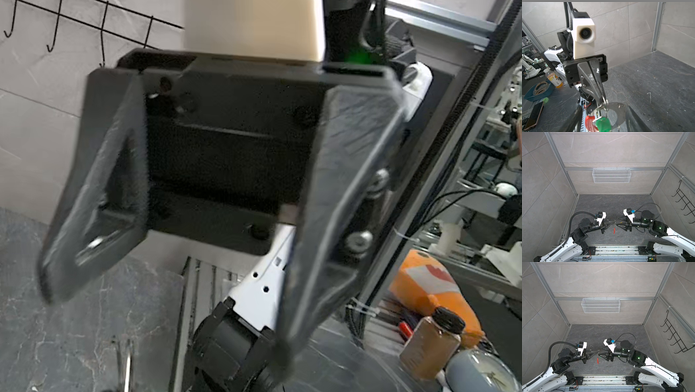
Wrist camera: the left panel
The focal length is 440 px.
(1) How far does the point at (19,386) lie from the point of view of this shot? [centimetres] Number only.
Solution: 46.1
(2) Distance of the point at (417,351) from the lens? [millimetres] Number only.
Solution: 814
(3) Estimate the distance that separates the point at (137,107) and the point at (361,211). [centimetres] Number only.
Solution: 8.5
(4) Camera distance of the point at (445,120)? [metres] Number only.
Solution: 0.752
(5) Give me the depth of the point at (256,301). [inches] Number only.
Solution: 19.2
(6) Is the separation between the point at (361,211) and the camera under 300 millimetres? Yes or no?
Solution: Yes
